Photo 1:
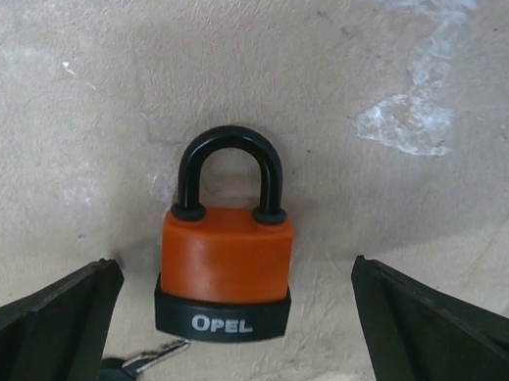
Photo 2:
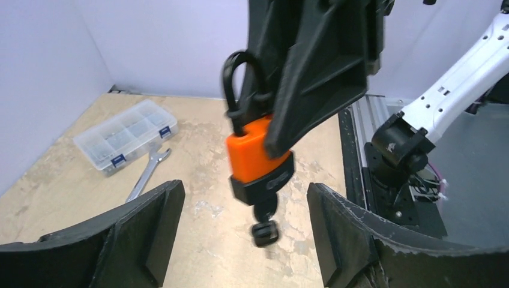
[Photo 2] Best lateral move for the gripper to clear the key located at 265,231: left.
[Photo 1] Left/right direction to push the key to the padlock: right.
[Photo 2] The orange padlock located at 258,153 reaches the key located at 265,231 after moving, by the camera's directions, 5 millimetres to the right, 56 millimetres down and 42 millimetres forward.
